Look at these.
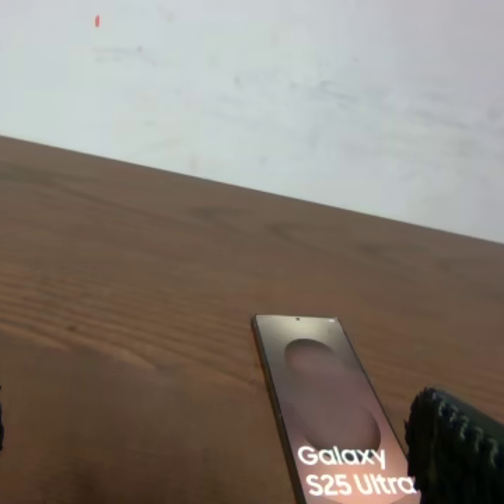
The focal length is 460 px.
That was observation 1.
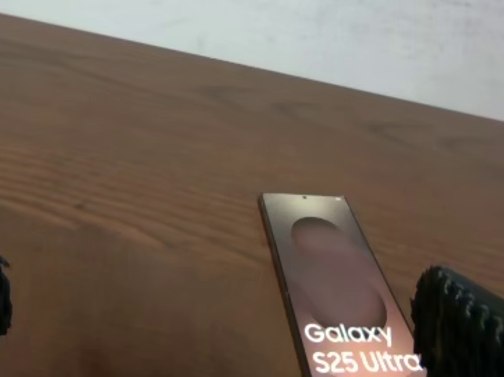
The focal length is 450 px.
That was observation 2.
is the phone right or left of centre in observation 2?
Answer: Right.
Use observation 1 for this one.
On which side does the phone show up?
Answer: Right.
